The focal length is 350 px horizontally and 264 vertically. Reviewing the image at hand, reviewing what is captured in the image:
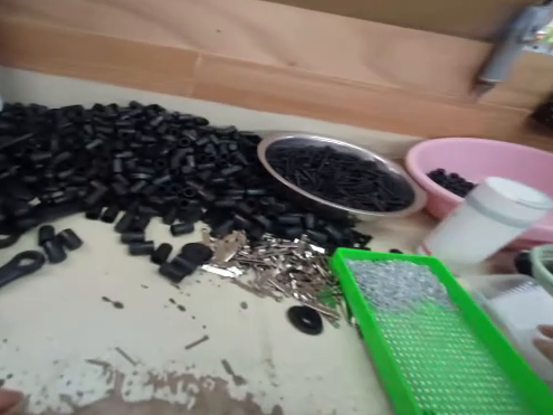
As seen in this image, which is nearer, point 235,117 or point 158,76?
point 158,76

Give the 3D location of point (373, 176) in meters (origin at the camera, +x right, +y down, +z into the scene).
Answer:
(0.174, -0.081, 0.671)

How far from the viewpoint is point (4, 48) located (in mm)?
518

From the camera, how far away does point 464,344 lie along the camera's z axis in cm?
47.7

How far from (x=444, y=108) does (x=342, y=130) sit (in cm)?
19.5

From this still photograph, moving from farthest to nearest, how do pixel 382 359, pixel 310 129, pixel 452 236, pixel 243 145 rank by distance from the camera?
pixel 310 129 > pixel 243 145 > pixel 452 236 > pixel 382 359

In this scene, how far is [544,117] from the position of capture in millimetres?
733

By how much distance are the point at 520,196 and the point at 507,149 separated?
353mm

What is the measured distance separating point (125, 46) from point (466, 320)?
71.0 cm

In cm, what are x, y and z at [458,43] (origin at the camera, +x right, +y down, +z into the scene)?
(30.9, -36.7, 57.5)

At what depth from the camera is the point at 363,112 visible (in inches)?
26.82

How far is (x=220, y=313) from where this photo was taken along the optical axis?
411 millimetres

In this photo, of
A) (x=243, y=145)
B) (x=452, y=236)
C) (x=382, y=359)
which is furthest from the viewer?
(x=243, y=145)

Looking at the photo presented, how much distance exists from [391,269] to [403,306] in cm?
5.5

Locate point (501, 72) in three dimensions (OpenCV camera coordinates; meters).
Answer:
(0.385, -0.309, 0.612)

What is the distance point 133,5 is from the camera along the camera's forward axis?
1.481 feet

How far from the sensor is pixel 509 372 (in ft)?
1.54

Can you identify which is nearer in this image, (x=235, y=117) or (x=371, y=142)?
(x=235, y=117)

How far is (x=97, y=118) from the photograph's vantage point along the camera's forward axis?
0.55 metres

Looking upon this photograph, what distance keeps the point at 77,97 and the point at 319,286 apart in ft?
1.95

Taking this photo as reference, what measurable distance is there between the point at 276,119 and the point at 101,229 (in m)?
0.42

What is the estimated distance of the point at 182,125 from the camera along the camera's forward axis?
582 millimetres

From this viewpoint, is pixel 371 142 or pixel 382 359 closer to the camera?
pixel 382 359
